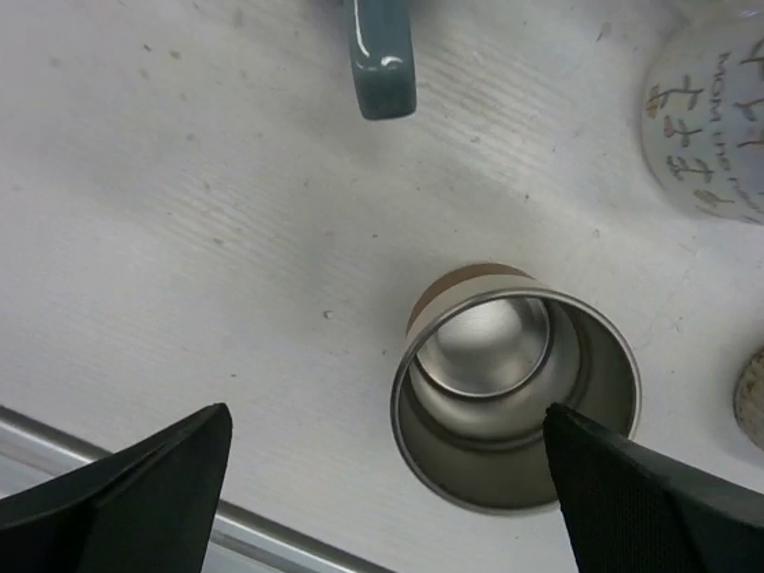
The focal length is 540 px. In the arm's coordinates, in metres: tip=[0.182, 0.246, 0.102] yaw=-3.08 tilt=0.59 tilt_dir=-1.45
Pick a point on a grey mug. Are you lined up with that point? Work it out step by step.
Grey mug: at (379, 30)
Spot straight below the gripper: (394, 315)
Offset right in the image ≈ 0.000 m
Offset up in the image ≈ 0.092 m
Image right, in the arm's axes = (cos(yaw), sin(yaw)) = (cos(-3.08), sin(-3.08)) = (-0.998, -0.062)
Image up, in the arm's axes = (-sin(yaw), cos(yaw)) = (0.062, -0.998)
Move = offset right * image right + offset up * image up = 0.000 * (-0.998, -0.062) + 0.092 * (0.062, -0.998) = (0.006, -0.092) m
Goal = tip + move = (0.182, 0.246) + (0.006, -0.092) = (0.188, 0.154) m
Distance to move = sqrt(0.006^2 + (-0.092)^2) = 0.092 m
Lined up (within 0.02 m)? 0.092 >= 0.02, so no
